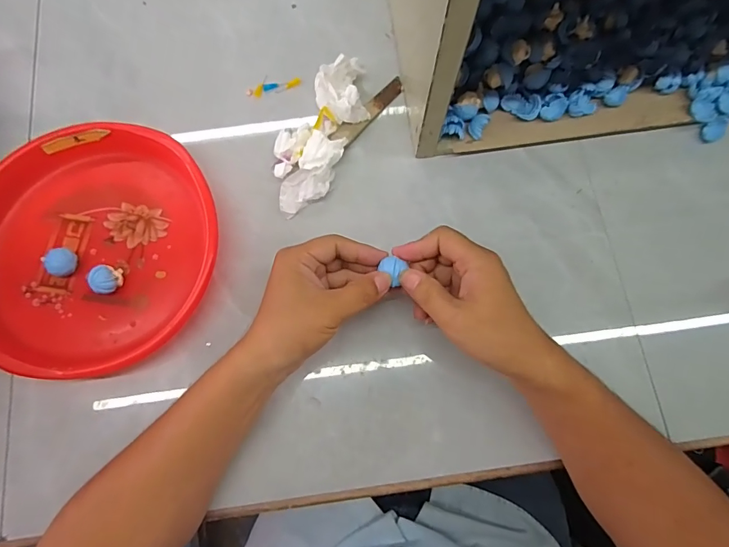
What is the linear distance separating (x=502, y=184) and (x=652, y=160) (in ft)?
0.52

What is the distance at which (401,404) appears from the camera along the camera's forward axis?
399 mm

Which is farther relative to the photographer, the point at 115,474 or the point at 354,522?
the point at 354,522

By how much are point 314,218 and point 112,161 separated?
226 millimetres

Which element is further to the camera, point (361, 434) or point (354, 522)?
point (354, 522)

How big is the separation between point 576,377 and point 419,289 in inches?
5.28

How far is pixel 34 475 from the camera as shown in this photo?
0.39 meters

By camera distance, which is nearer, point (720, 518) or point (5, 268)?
point (720, 518)

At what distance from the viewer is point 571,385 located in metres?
0.32

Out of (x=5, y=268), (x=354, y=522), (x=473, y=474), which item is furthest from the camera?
(x=354, y=522)

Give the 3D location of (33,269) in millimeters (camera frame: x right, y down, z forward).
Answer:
(-337, -4, 432)

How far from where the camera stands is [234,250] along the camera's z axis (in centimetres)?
43.5

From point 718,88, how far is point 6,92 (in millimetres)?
780

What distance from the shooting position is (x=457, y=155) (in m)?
0.46

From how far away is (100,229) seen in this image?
0.44m

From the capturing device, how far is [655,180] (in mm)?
444

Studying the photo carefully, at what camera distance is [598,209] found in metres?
0.44

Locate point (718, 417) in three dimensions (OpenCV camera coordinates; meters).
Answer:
(0.326, 0.132, 0.395)

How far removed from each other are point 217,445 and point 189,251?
0.634 ft

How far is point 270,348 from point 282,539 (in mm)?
305

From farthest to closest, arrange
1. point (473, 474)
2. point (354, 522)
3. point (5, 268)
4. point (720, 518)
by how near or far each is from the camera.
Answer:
point (354, 522) → point (5, 268) → point (473, 474) → point (720, 518)

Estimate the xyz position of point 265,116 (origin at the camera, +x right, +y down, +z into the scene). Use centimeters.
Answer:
(-11.1, -17.6, 47.5)

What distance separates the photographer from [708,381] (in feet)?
1.31
